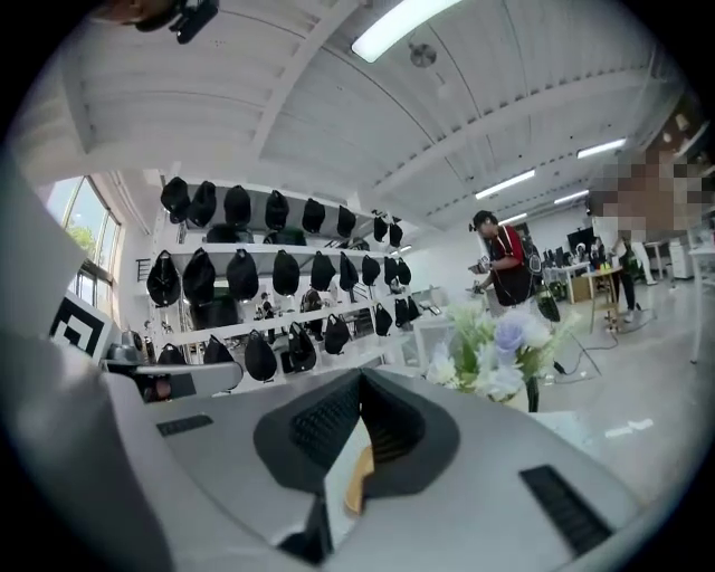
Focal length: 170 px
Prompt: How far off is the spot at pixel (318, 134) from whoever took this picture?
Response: Around 1.45 metres.

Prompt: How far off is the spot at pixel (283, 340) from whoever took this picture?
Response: Around 1.02 metres.

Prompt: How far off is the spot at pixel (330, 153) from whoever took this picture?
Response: Around 1.76 metres.

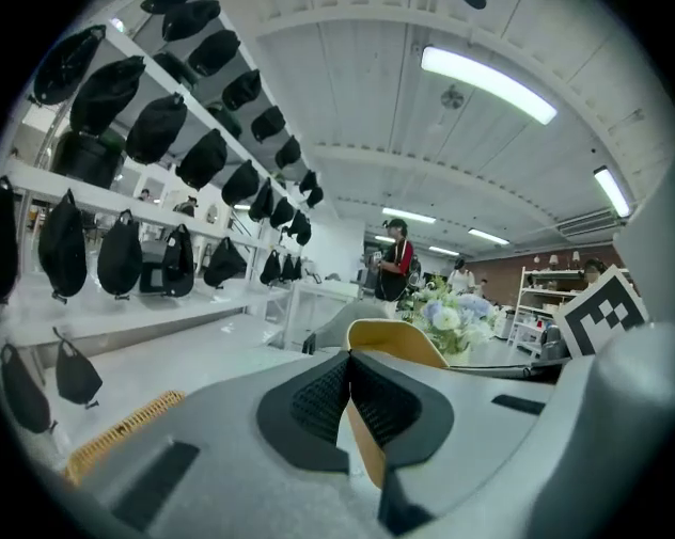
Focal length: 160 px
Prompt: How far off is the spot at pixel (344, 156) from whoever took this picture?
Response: Around 2.24 metres.

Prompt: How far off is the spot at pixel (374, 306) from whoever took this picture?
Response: Around 0.91 metres.

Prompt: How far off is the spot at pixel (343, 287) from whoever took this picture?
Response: Around 1.63 metres.

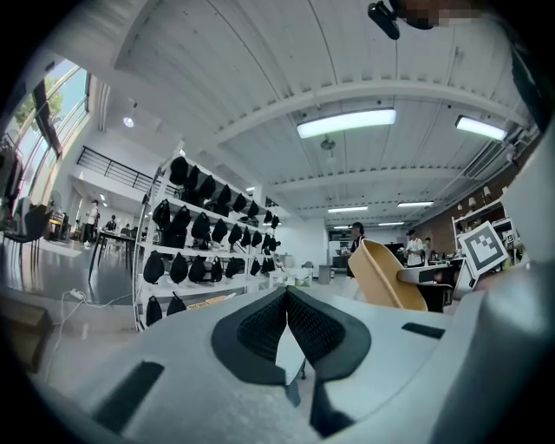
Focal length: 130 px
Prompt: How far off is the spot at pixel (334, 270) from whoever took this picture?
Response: Around 5.32 metres.

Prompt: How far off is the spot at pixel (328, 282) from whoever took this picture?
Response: Around 4.20 metres.

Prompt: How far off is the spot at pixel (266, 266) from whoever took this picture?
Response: Around 2.10 metres.

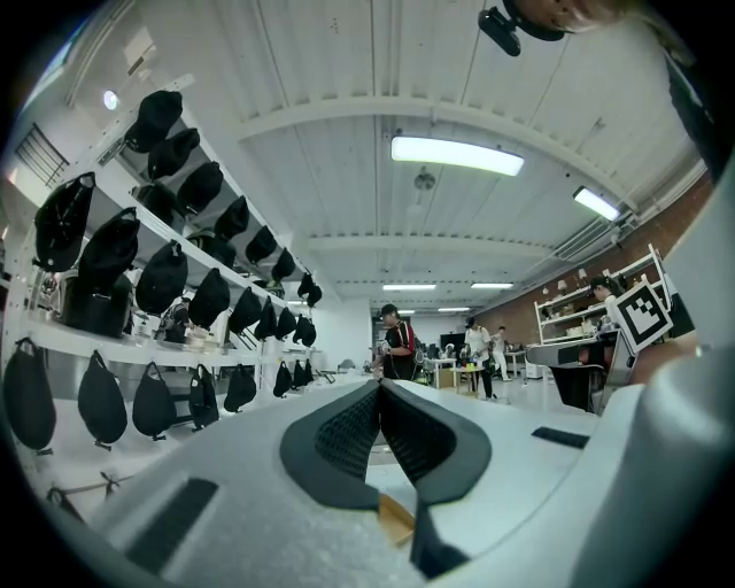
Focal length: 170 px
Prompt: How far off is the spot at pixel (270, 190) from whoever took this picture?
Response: Around 1.64 metres.

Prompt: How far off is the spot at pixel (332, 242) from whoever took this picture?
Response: Around 2.76 metres.

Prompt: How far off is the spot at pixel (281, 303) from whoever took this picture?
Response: Around 1.22 metres.

